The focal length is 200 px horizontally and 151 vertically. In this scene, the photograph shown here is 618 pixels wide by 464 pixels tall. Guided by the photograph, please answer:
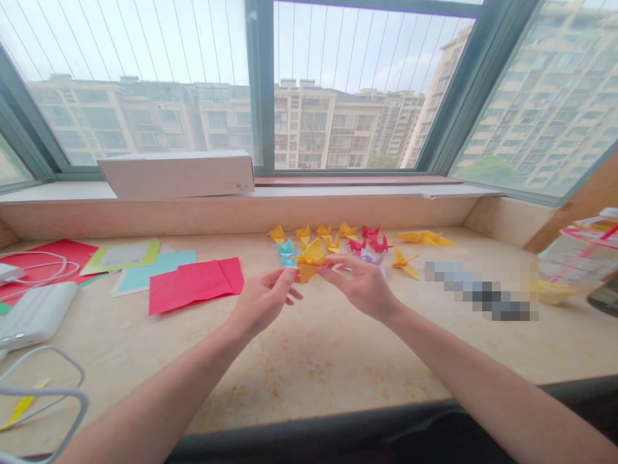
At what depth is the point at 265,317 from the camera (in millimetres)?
244

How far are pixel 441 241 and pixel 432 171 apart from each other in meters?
0.51

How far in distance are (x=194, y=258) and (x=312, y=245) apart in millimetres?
340

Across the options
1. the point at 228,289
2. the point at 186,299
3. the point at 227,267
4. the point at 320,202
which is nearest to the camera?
the point at 186,299

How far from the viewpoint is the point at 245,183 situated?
538mm

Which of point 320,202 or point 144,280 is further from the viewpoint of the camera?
point 320,202

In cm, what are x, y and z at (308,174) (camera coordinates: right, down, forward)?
(-0.6, -31.7, 84.8)

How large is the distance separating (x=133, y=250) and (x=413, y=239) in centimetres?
81.4

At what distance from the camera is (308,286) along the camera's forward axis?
43.8cm

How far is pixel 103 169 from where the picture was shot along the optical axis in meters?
0.40

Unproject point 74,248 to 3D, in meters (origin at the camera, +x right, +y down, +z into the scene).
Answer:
(-0.661, 0.063, 0.496)

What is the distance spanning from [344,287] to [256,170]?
72.3 centimetres

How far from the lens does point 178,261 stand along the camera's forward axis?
47.0cm

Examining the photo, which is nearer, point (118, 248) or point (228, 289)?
point (228, 289)

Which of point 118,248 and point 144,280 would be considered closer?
point 144,280

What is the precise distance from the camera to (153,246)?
1.718 ft

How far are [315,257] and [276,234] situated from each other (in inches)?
12.49

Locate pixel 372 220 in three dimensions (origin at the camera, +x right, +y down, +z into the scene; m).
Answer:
(0.214, -0.054, 0.736)

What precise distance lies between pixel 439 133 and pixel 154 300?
1214 mm

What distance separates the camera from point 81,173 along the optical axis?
2.088ft

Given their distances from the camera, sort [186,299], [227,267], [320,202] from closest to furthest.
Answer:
[186,299] → [227,267] → [320,202]

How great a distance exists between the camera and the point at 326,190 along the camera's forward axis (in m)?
0.72

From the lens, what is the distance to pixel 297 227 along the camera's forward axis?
0.68 m
